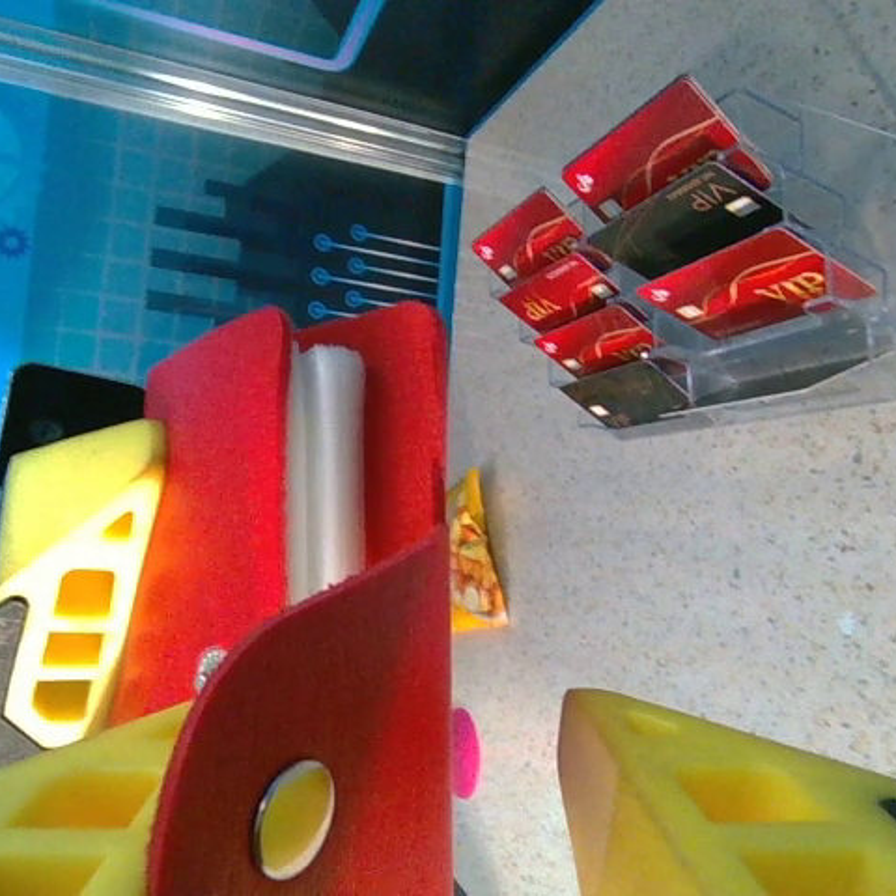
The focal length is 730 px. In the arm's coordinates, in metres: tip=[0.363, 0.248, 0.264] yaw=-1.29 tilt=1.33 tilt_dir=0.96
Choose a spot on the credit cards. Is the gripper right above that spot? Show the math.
Credit cards: pixel (678, 232)
Where the gripper would land: right of the picture
Gap right in the picture ~ -0.104 m
Gap up in the picture ~ 0.207 m
Picture right, in the arm's axes = (cos(yaw), sin(yaw)) = (cos(-1.29), sin(-1.29)) = (0.277, -0.961)
Picture up, in the arm's axes = (-sin(yaw), cos(yaw)) = (0.961, 0.277)
Move = gap right * picture right + gap up * picture up = -0.104 * (0.277, -0.961) + 0.207 * (0.961, 0.277) = (0.170, 0.157) m
Goal = tip + move = (0.363, 0.248) + (0.170, 0.157) = (0.533, 0.405) m
Length of the move = sqrt(0.170**2 + 0.157**2) = 0.231 m
Lined up (within 0.02 m)? 0.231 >= 0.02, so no
